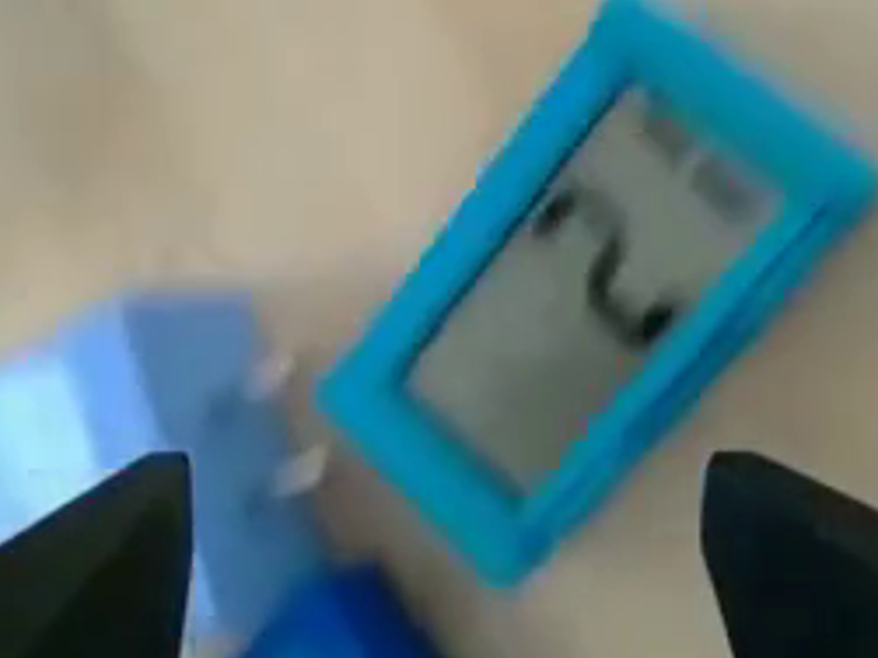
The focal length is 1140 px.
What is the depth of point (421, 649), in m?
0.153
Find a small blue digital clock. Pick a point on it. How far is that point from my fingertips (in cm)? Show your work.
Where the fingertips would meet: pixel (469, 500), depth ≈ 10.9 cm
Small blue digital clock: pixel (655, 211), depth ≈ 13.0 cm
Ahead = object depth - fingertip depth = 13.0 - 10.9 = 2.1 cm
Right of the fingertips ≈ 2.3 cm
Down from the fingertips ≈ -2.9 cm
Straight-line distance = √(ahead² + right² + down²) = √(2.1² + 2.3² + (-2.9)²) = 4.3 cm
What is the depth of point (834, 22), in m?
0.129
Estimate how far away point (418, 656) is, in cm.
15.1
